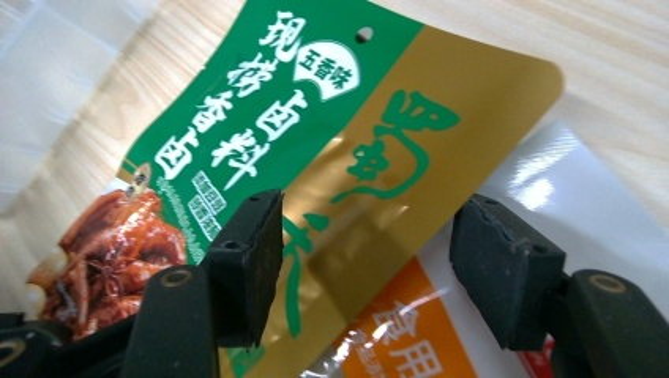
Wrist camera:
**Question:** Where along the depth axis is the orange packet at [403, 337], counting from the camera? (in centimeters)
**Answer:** Around 10.1 cm

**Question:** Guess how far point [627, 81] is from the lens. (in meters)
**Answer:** Around 0.125 m

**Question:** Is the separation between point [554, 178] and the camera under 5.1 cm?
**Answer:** No

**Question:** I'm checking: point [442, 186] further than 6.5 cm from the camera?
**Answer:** Yes

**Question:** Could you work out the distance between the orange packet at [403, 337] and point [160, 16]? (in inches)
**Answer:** Around 8.8 in

